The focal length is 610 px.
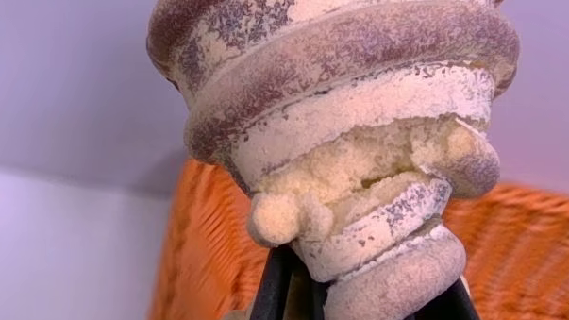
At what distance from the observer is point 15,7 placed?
27.3 cm

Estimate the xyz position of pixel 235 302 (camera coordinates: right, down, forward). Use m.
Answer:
(-0.029, 0.083, 0.351)

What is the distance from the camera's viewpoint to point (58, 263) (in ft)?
1.17

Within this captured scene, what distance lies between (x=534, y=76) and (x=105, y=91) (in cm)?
20.5

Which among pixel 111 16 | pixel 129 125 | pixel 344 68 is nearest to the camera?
pixel 344 68

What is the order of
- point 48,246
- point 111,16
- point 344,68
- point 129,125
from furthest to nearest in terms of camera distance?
point 48,246 → point 129,125 → point 111,16 → point 344,68

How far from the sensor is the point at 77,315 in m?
0.34

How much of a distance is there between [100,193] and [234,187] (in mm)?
105

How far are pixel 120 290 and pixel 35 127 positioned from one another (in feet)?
0.34

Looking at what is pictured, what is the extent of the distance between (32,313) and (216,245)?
0.11m

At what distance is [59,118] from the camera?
1.101 ft

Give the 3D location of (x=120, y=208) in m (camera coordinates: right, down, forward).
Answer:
(-0.103, 0.031, 0.385)

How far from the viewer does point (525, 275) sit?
376 millimetres

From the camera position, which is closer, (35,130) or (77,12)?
(77,12)

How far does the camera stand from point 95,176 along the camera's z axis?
1.251ft

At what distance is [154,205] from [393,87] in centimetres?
32.9

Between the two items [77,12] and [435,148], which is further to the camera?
[77,12]

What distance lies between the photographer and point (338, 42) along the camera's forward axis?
7.6 centimetres

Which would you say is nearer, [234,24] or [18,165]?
[234,24]

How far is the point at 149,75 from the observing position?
0.30 m

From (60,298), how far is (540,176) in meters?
0.28

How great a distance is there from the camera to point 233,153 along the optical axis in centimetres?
8.5

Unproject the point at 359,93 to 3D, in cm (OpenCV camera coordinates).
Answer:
(0.9, -0.8, 7.8)
